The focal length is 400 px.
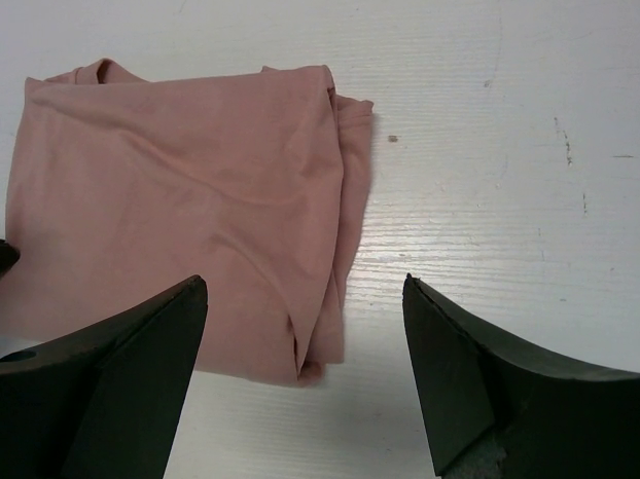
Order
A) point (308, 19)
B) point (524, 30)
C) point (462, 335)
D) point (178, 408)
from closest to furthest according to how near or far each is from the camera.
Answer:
point (462, 335) < point (178, 408) < point (524, 30) < point (308, 19)

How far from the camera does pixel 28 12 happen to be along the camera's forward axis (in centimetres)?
36.4

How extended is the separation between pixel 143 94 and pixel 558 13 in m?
0.294

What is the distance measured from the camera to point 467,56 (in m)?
0.280

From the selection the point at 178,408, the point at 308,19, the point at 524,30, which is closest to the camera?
the point at 178,408

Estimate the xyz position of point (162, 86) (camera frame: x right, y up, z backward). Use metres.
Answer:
(-0.112, 0.108, -0.285)

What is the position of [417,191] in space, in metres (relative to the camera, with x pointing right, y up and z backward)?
(0.065, 0.032, -0.270)

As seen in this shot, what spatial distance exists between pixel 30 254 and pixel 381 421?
10.61 inches

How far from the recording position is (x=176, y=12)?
1.094 feet

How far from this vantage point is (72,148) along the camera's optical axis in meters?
0.294

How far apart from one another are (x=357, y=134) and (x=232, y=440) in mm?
219

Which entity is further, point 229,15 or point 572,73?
point 229,15

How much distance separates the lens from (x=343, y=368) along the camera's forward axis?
0.258 metres

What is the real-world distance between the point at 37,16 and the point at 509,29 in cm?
39.9

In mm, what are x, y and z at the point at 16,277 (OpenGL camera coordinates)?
(-218, -27, -288)

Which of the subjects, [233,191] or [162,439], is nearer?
[162,439]

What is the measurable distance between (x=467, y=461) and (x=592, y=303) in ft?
0.661

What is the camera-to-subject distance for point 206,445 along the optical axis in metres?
0.265

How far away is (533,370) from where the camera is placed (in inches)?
2.65

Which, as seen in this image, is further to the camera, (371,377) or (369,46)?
(369,46)

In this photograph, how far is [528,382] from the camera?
61mm

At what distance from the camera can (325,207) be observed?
25.1 cm

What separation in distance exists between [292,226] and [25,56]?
308 millimetres
